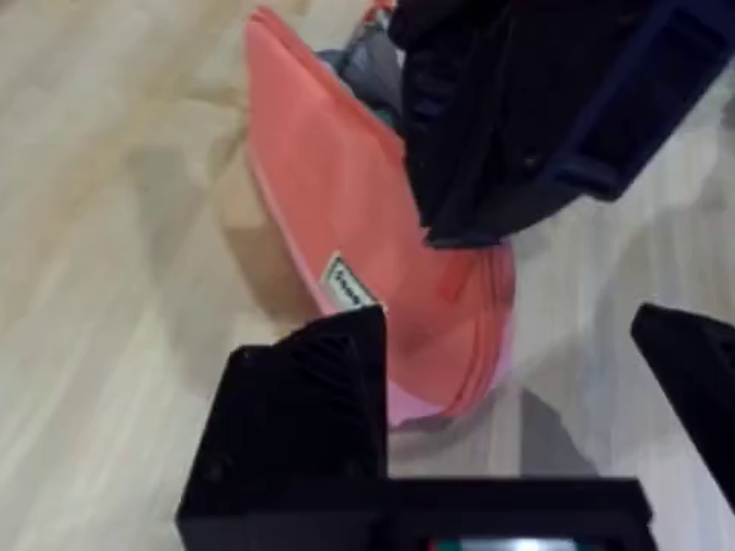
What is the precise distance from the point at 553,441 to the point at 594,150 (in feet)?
0.606

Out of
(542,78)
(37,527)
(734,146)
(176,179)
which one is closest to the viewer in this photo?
(542,78)

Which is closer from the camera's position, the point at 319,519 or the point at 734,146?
the point at 319,519

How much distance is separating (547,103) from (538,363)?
202mm

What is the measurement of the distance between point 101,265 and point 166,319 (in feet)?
0.151

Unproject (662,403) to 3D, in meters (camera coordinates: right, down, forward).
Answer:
(0.162, 0.070, 0.301)

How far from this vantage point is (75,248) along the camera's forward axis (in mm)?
293

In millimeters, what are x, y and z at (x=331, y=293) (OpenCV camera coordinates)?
(-16, 8, 254)

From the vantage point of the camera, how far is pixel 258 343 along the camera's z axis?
282mm

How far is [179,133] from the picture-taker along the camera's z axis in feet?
1.144

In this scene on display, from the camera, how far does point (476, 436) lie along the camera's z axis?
0.273 meters

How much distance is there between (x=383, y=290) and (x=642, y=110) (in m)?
0.125

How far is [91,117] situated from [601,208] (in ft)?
1.090

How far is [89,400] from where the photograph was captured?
0.826 feet

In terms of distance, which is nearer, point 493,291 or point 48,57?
point 493,291

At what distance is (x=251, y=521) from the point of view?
91mm

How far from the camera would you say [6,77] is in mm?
351

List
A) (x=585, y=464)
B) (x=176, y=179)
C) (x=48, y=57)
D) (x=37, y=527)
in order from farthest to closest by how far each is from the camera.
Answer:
(x=48, y=57)
(x=176, y=179)
(x=585, y=464)
(x=37, y=527)

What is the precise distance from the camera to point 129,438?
9.66 inches

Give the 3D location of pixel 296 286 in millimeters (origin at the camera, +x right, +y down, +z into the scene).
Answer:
(-38, 6, 302)

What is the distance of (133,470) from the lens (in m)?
0.238

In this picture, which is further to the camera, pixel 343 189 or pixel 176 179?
pixel 176 179

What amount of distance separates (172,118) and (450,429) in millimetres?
253
